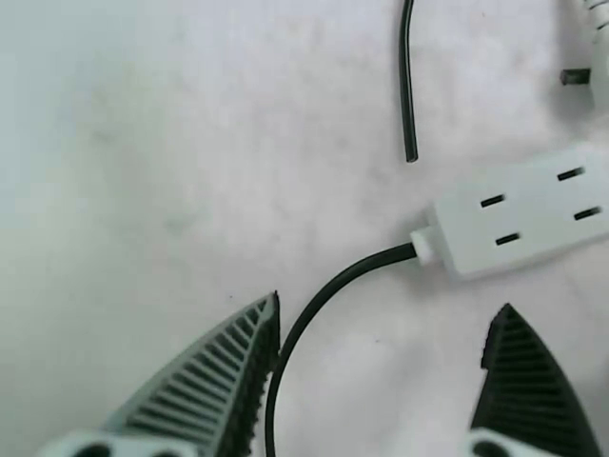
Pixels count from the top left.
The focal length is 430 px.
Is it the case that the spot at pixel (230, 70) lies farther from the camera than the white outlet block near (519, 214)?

yes

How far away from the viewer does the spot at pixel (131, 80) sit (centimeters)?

Seen from the camera, the spot at pixel (131, 80) lies at a depth of 17.4 centimetres.

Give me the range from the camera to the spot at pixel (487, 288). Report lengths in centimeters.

The spot at pixel (487, 288) lies at roughly 14.3 centimetres from the camera.

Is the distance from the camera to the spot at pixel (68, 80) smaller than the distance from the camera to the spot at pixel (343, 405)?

no

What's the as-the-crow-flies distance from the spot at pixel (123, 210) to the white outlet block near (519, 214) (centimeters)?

A straight line from the spot at pixel (123, 210) to the white outlet block near (519, 214) would be 14.4 centimetres long.

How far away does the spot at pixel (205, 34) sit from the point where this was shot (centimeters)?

Along the camera's viewing axis, the spot at pixel (205, 34) is 16.8 centimetres out.

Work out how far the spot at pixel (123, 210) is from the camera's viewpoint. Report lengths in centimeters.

The distance between the lens and the spot at pixel (123, 210) is 17.3 centimetres.

